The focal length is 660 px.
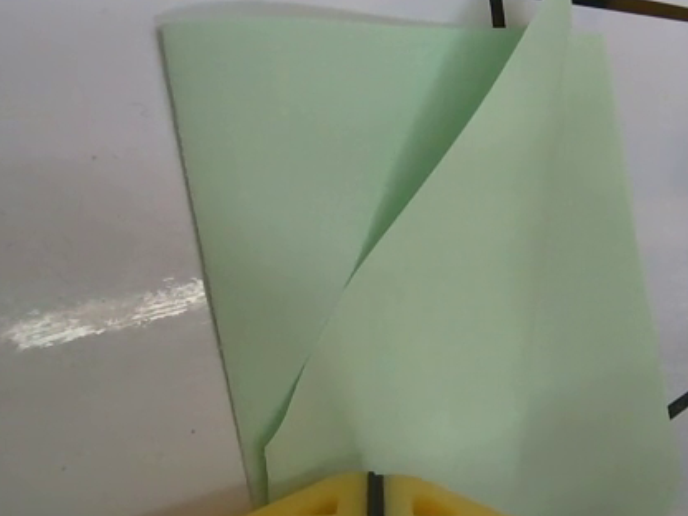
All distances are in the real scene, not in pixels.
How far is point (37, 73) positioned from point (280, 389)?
1.91 inches

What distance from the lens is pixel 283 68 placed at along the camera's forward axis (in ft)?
0.303

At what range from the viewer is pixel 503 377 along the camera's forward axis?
117 mm

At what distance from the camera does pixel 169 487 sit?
0.080 meters

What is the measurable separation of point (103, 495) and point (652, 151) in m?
0.144

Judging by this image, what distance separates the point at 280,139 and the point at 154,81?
0.061 feet

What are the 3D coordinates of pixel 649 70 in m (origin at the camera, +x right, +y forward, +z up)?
(0.075, 0.159, 0.046)

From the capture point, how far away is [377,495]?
0.082 metres

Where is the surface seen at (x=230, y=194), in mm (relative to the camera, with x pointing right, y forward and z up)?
(-15, 86, 8)

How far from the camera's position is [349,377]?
0.096 metres

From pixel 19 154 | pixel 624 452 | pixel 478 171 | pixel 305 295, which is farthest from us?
pixel 624 452

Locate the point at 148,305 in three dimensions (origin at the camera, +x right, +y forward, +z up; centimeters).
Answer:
(-2.3, 7.9, -0.6)

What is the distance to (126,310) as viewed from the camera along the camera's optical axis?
0.254ft

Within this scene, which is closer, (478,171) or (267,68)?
(267,68)

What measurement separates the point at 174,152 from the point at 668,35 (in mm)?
143

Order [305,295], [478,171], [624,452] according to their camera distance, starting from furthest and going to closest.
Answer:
[624,452], [478,171], [305,295]

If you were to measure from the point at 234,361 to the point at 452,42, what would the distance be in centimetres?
6.8

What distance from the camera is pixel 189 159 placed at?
8.3 cm

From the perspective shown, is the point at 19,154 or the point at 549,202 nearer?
the point at 19,154

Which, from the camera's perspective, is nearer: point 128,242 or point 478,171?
point 128,242

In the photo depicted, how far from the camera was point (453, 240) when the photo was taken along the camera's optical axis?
110 mm

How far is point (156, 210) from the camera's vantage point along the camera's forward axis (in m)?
0.080
